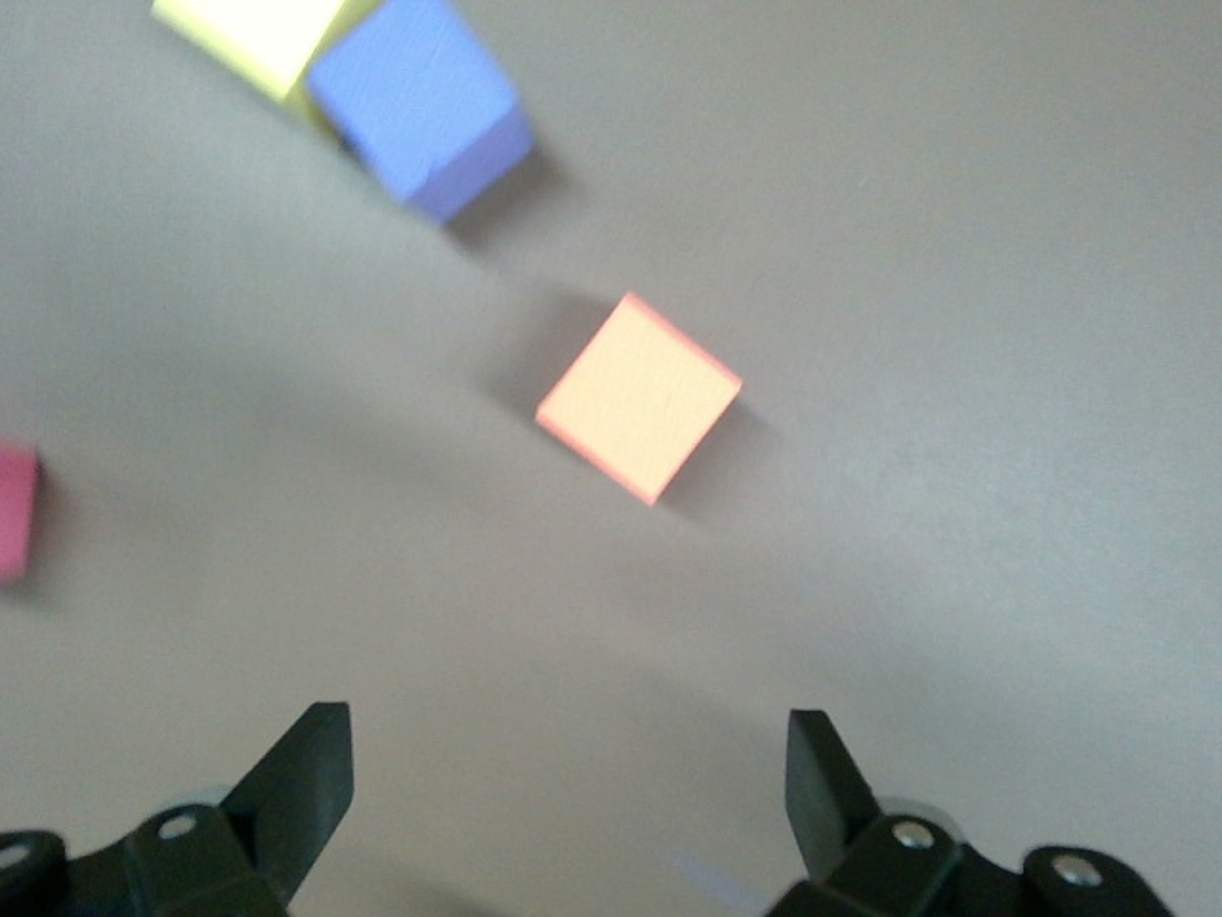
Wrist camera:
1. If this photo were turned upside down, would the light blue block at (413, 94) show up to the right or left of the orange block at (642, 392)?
Right
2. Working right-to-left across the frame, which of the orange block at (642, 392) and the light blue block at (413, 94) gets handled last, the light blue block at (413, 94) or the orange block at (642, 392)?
The light blue block
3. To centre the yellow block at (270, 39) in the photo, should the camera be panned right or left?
Left
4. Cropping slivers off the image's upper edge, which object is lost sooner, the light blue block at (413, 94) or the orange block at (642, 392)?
The light blue block
